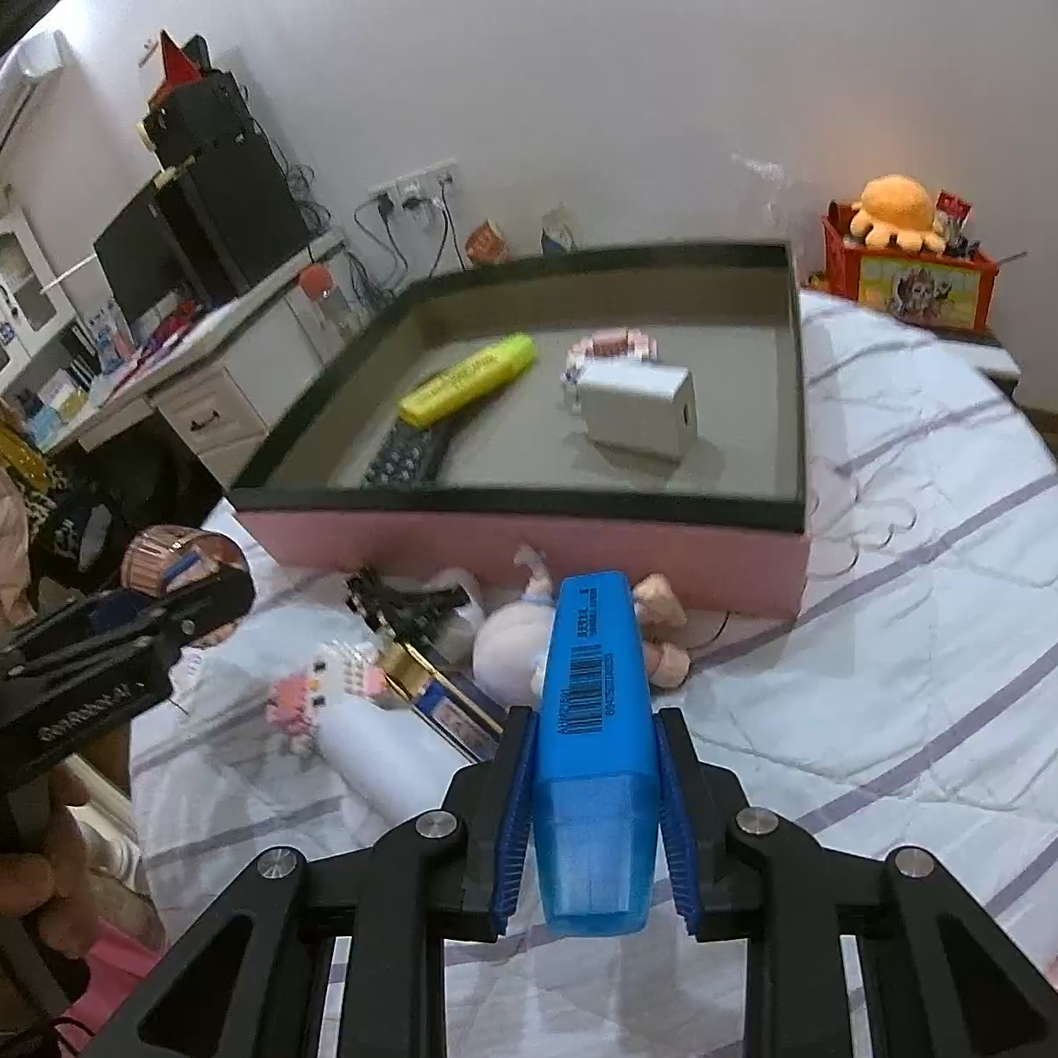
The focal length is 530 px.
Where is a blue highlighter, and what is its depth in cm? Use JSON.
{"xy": [594, 749], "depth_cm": 10.1}
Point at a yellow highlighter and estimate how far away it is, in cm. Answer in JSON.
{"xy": [498, 364], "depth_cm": 30.2}
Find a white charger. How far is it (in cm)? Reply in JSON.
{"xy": [642, 406], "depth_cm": 22.5}
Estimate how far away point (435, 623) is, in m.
0.18
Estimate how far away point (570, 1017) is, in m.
0.12
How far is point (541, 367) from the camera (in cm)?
32.0
